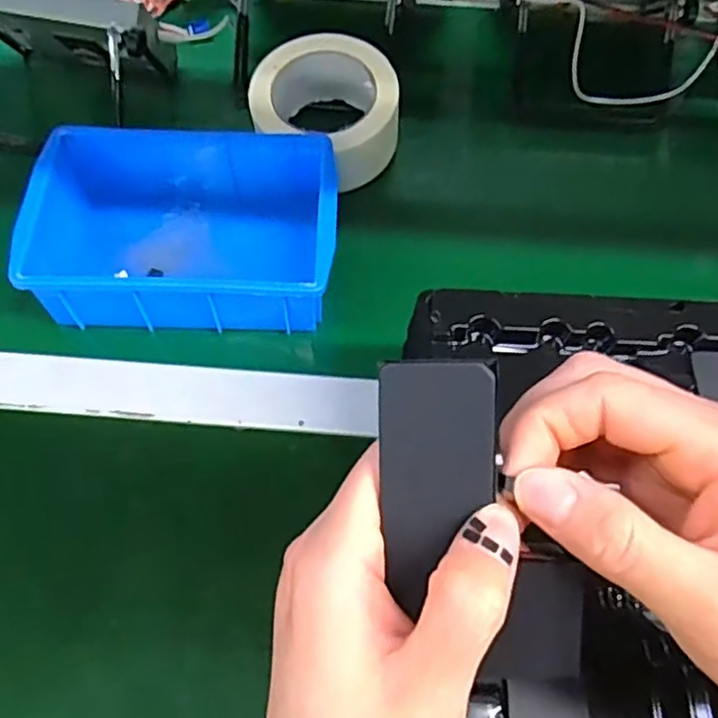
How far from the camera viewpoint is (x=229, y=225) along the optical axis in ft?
1.686

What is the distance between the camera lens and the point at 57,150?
18.35 inches

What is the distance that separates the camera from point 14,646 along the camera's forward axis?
1.279ft

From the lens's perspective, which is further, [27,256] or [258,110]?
[258,110]

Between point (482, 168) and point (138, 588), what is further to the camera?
point (482, 168)

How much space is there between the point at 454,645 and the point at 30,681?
319 millimetres

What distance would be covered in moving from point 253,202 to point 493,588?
0.401 metres

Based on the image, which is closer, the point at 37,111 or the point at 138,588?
the point at 138,588

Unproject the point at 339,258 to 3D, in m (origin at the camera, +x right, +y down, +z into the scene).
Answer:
(-0.015, -0.078, 0.526)

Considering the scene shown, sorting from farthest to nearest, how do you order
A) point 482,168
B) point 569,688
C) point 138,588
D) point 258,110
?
point 482,168 → point 258,110 → point 138,588 → point 569,688

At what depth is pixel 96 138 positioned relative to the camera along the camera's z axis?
483 millimetres

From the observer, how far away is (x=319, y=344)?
1.705 feet

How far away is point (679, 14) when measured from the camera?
554 millimetres

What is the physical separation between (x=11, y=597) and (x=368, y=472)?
12.26 inches

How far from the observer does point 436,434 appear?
190 millimetres

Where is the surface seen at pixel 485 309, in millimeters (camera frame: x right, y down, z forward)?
(61, -24, 326)

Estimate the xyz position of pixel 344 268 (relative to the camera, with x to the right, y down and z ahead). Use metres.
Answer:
(-0.011, -0.071, 0.528)

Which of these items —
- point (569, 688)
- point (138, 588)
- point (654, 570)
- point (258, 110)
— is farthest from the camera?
point (258, 110)

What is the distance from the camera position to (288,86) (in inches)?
21.65

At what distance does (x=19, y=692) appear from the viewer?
1.247 feet

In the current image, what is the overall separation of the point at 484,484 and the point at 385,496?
28mm

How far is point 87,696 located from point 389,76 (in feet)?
1.503
